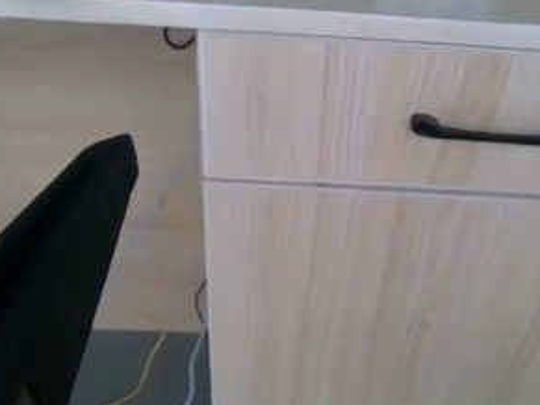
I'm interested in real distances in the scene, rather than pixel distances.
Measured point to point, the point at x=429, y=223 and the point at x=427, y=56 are 16.5 centimeters apart.
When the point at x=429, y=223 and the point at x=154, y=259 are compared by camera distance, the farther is the point at x=154, y=259.
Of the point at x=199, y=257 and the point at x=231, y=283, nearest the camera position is the point at x=231, y=283.
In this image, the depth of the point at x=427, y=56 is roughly 42.8 centimeters.
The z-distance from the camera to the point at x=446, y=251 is 55.2 centimeters.
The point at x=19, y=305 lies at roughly 8.7 centimeters from the camera.
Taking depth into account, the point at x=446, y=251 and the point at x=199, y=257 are 74.3 centimeters apart.
